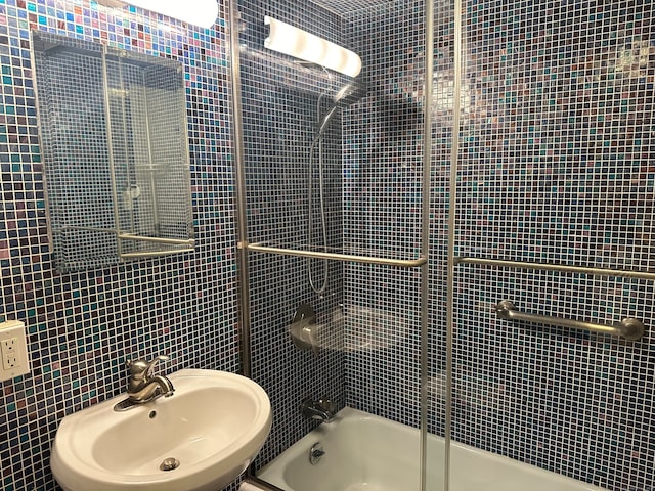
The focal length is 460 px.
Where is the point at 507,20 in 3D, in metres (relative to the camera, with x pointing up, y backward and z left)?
(0.89, -1.80, -0.71)

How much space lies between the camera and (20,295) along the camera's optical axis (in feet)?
3.76

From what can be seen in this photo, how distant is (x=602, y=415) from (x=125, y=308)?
1829 mm

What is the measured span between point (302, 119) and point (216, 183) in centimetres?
39

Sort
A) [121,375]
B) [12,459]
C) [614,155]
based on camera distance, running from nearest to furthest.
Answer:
1. [12,459]
2. [121,375]
3. [614,155]

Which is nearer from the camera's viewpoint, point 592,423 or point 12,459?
point 12,459

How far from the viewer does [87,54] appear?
1.26 m

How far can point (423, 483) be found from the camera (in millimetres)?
1575

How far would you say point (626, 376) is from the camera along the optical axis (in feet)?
5.78

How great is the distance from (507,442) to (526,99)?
4.77 ft

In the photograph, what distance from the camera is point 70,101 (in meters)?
1.22

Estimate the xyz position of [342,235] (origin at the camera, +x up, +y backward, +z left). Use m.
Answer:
(0.04, -1.66, -0.05)

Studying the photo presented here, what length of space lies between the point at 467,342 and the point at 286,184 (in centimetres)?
105

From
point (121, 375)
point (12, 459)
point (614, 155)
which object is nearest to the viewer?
point (12, 459)

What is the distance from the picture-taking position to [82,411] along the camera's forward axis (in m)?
1.29

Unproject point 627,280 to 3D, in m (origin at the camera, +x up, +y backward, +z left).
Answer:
(-0.13, -1.72, -1.13)

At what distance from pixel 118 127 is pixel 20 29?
32 centimetres

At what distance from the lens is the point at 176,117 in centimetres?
151

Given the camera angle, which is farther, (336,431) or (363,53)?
(336,431)

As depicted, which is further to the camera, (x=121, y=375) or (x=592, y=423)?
(x=592, y=423)

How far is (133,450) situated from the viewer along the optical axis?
128 centimetres

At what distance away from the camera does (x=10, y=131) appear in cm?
111

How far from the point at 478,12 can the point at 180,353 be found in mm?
1727
